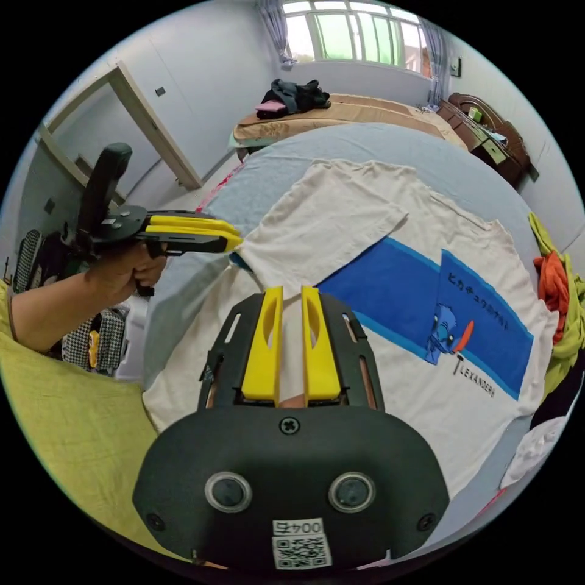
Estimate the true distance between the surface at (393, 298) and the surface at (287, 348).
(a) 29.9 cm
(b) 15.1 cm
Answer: (b)
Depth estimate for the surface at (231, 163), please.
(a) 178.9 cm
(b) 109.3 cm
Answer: (a)
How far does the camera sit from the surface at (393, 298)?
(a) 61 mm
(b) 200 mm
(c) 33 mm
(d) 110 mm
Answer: (b)
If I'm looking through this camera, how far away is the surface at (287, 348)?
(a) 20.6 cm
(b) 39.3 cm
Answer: (a)
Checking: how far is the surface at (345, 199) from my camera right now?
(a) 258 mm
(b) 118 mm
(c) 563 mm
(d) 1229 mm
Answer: (a)
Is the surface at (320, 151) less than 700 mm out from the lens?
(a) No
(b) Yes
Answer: (b)
